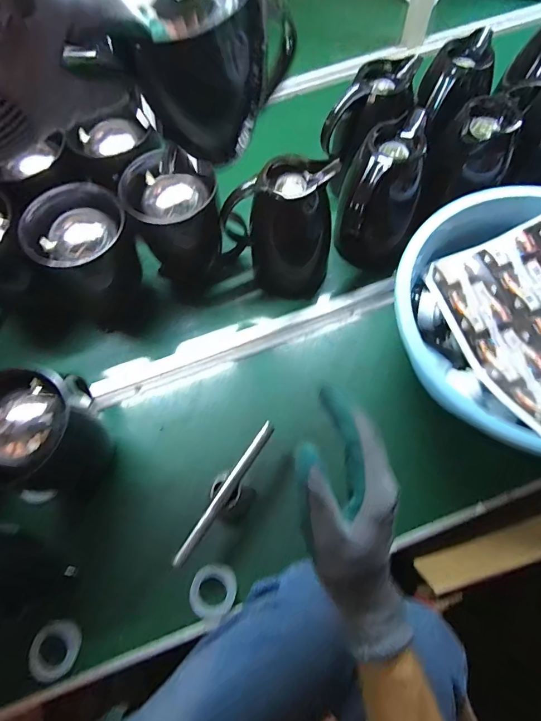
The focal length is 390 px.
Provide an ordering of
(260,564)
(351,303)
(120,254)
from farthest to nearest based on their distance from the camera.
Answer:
(351,303), (120,254), (260,564)

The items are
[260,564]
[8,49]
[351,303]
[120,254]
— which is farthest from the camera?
[351,303]

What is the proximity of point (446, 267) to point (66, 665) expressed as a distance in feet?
2.397

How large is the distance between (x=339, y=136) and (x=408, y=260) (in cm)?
29.5

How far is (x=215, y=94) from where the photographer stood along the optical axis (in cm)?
33.5

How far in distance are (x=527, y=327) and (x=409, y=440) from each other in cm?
23.0

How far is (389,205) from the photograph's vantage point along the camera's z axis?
58.4 cm

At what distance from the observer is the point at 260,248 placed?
2.053 feet

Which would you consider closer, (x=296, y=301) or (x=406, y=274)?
(x=406, y=274)

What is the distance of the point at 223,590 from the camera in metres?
0.506

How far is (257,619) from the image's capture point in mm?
419

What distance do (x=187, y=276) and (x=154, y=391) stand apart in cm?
20.3

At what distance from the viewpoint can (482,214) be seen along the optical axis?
0.569m

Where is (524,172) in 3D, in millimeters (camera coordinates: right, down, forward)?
(406, -301, 629)

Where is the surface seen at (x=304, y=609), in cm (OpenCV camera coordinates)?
(3.5, 26.0, 41.0)

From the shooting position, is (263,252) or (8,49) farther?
(263,252)

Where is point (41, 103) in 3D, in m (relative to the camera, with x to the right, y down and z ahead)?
(-0.124, -0.139, 0.213)

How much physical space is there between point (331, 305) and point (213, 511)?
0.370m

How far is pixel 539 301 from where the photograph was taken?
21.66 inches

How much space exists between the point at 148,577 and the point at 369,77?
784mm

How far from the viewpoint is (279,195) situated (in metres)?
0.526

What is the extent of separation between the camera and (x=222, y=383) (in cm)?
62.0
